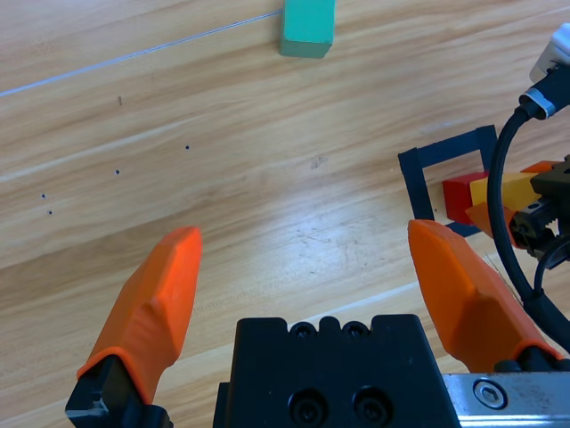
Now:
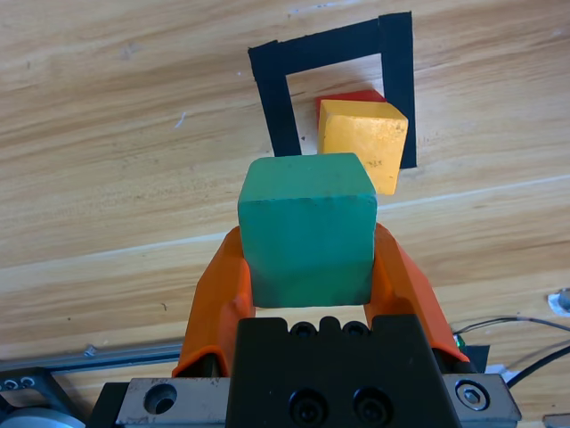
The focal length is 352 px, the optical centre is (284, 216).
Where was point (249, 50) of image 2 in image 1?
[399, 155]
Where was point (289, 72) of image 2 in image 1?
[424, 166]
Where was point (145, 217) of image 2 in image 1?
[315, 289]
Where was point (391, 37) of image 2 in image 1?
[484, 140]
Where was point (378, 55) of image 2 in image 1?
[478, 150]
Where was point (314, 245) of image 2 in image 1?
out of view
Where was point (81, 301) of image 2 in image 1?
hidden
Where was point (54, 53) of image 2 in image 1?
[265, 168]
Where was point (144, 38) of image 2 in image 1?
[330, 153]
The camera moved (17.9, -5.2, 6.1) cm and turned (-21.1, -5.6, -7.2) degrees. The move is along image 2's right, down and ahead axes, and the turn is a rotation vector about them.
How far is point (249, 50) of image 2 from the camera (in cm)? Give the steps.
In image 1: (399, 155)
Lens distortion: small
Corrected for the turn = (399, 155) rotated by (21.1, 5.6, 7.2) degrees = (476, 21)
Shift in x = 476 - 249 = 227 px
Pixels from centre = 476 - 284 = 192 px
Depth = (focal length · move right - pixels from centre · move ahead) / shift = (352 · 17.9 - 192 · 6.1) / 227 = (6300.8 - 1171.2) / 227 = 5129.6 / 227 = 22.6 cm
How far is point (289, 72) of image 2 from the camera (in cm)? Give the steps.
In image 1: (424, 166)
Lens distortion: small
Corrected for the turn = (424, 166) rotated by (21.1, 5.6, 7.2) degrees = (502, 38)
Shift in x = 502 - 289 = 213 px
Pixels from centre = 502 - 284 = 218 px
Depth = (focal length · move right - pixels from centre · move ahead) / shift = (352 · 17.9 - 218 · 6.1) / 213 = (6300.8 - 1329.8) / 213 = 4971 / 213 = 23.3 cm
